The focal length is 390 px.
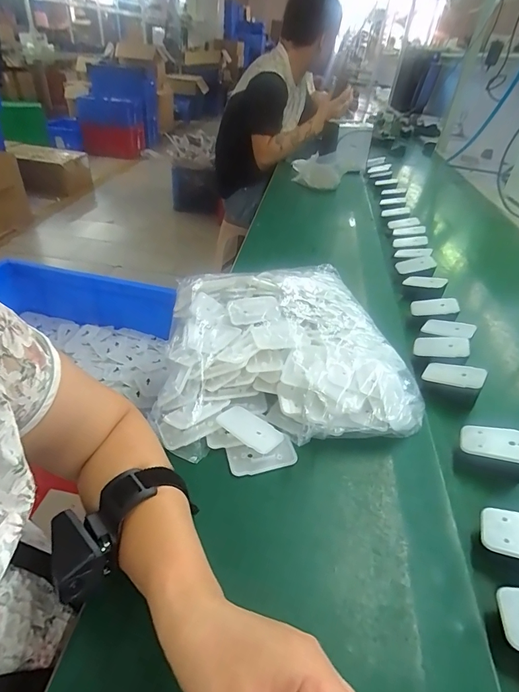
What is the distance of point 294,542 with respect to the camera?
0.332 m

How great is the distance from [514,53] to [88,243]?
203.1 cm

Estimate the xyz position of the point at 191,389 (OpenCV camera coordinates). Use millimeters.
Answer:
(-78, 49, 440)

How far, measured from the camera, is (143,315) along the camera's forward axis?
2.846 ft

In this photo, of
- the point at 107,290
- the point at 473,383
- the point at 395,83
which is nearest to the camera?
the point at 473,383

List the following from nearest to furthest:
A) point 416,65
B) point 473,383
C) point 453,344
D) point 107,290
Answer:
point 473,383 < point 453,344 < point 107,290 < point 416,65

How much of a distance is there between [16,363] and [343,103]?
1.227 metres

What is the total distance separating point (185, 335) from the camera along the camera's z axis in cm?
48.5

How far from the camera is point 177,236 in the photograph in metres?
2.285

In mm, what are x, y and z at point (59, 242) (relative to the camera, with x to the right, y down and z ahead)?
(-1110, -578, 2142)

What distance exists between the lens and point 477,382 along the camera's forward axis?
457 mm

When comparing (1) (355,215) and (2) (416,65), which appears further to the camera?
(2) (416,65)

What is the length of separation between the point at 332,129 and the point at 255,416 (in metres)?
1.033

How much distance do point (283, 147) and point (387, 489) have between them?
1.172m

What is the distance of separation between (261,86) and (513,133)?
0.782m

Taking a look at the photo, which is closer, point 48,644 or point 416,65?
point 48,644

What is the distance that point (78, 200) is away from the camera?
2.225m

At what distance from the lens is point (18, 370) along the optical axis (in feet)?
0.813

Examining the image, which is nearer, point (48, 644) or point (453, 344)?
point (48, 644)

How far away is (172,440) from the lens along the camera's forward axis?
0.399 meters

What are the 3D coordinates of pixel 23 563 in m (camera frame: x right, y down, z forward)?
(-0.203, 0.187, 0.332)

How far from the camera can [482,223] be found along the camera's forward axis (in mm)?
1025

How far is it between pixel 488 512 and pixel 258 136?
47.57 inches
